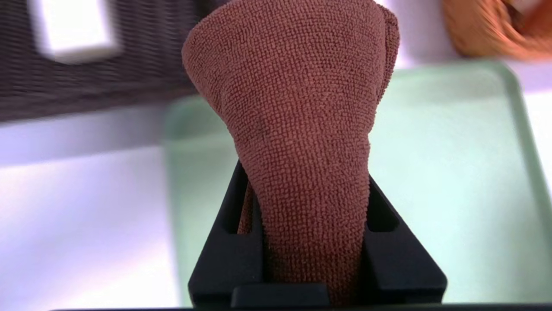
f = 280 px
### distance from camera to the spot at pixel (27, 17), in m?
Somewhere near 0.297 m.

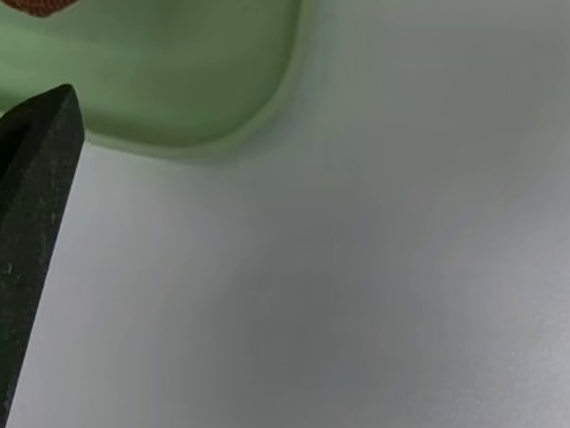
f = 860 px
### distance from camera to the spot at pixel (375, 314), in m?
Somewhere near 0.223 m.

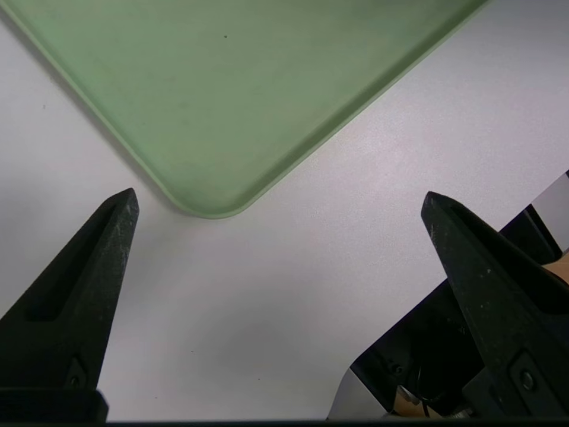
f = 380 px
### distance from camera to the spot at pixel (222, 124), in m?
Somewhere near 0.237 m.

